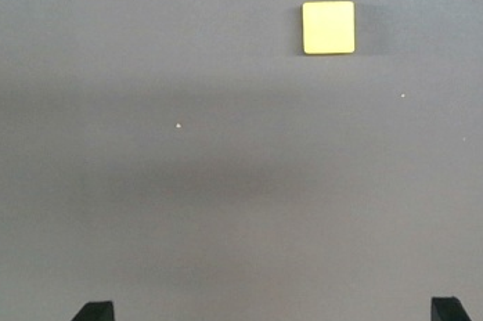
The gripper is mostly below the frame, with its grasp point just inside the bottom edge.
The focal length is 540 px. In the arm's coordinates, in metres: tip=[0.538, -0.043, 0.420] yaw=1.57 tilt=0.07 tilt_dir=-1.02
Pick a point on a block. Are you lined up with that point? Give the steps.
Block: pixel (330, 28)
Going straight down, the gripper lands at: (319, 108)
Gap right in the picture ≈ 0.012 m
Gap up in the picture ≈ 0.086 m
Picture right, in the arm's axes = (cos(yaw), sin(yaw)) = (cos(1.57), sin(1.57)) = (0.001, 1.000)
Picture up, in the arm's axes = (-sin(yaw), cos(yaw)) = (-1.000, 0.001)
Move = gap right × picture right + gap up × picture up = 0.012 × (0.001, 1.000) + 0.086 × (-1.000, 0.001) = (-0.086, 0.012) m
Target = tip + move = (0.538, -0.043) + (-0.086, 0.012) = (0.452, -0.031) m
Distance to move = √((-0.086)² + 0.012²) = 0.087 m
Lined up (within 0.02 m)? 0.087 ≥ 0.02, so no
